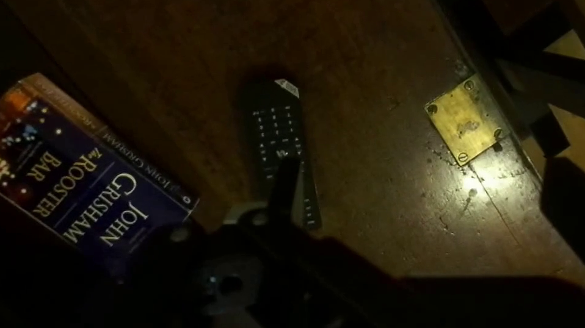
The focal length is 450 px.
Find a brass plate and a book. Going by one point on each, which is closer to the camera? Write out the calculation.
Brass plate: pixel (466, 121), depth ~ 47.3 cm
Book: pixel (79, 175), depth ~ 41.7 cm
Comparison: 41.7 < 47.3
Closer to the camera: book
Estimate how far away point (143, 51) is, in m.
0.43
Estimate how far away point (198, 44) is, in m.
0.43
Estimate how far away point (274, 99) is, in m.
0.42
